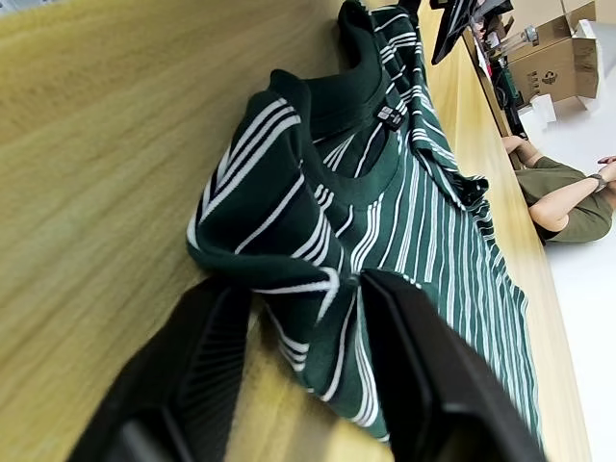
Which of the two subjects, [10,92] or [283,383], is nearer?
[10,92]

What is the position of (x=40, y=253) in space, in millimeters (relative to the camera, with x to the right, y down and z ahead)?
(-62, 1, 68)

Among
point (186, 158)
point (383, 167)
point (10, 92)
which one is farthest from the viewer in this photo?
point (383, 167)

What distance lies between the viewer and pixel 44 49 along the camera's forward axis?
78 mm

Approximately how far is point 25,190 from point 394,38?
0.982 feet

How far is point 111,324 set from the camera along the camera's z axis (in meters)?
0.074

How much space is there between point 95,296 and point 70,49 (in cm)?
7.1

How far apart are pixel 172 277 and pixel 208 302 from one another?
0.063ft

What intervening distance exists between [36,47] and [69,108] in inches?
0.72

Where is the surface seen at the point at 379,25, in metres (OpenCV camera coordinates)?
(0.062, -0.195, 0.255)

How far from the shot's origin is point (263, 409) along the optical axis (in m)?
0.095

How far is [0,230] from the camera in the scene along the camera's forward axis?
6.3 cm

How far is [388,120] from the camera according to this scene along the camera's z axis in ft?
0.652

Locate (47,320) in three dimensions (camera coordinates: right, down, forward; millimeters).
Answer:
(-59, 16, 66)

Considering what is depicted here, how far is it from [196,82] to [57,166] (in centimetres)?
5.8

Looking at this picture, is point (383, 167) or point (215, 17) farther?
point (383, 167)

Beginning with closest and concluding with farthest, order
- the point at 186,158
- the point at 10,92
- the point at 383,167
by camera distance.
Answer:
the point at 10,92
the point at 186,158
the point at 383,167

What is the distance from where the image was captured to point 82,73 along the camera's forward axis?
8.3 centimetres

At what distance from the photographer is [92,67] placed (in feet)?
0.280

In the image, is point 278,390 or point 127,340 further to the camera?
point 278,390

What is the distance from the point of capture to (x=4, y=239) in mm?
64

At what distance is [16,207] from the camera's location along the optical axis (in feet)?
0.218
